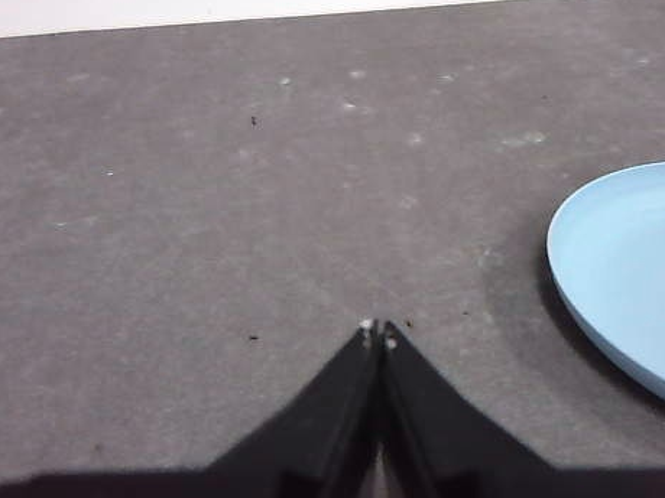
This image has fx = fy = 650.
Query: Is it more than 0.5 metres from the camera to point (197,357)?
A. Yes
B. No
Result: B. No
